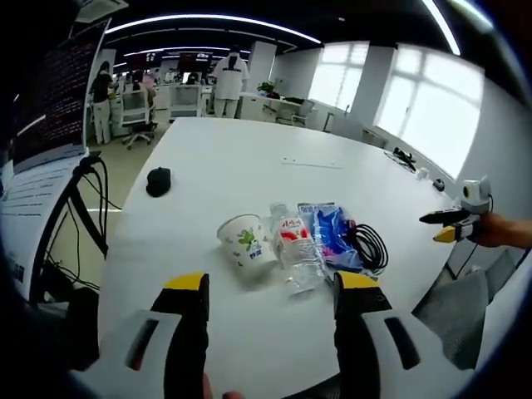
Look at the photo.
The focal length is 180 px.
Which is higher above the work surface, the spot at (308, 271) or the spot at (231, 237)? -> The spot at (231, 237).
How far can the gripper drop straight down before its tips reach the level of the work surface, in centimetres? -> 13.1 centimeters.
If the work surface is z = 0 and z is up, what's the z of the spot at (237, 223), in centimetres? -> 6.2 centimeters.
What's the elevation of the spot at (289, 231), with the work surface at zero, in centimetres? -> 5.2 centimeters.
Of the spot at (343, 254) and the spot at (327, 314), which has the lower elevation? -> The spot at (327, 314).
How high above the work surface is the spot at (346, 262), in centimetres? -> 2.6 centimeters.
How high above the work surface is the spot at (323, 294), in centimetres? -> 0.0 centimeters.
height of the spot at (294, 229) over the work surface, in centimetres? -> 5.4 centimeters.
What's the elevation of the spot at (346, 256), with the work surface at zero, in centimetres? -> 3.7 centimeters.
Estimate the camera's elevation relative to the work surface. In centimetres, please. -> 24.4 centimeters.
